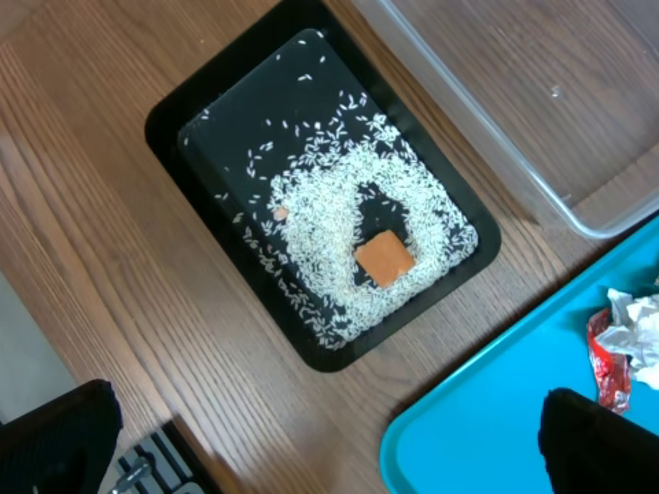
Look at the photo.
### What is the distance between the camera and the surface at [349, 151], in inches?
The surface at [349, 151] is at a depth of 15.3 inches.

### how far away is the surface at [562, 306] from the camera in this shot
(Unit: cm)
From where the picture was taken, the surface at [562, 306] is about 36.7 centimeters away.

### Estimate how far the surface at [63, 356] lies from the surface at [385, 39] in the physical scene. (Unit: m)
Going straight from the surface at [385, 39] to the surface at [63, 356] covers 0.421 meters.

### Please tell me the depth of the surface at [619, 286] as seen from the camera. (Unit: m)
The surface at [619, 286] lies at roughly 0.361 meters from the camera.

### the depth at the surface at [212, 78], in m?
In this image, the depth of the surface at [212, 78] is roughly 0.397 meters.

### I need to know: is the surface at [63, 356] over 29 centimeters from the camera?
yep

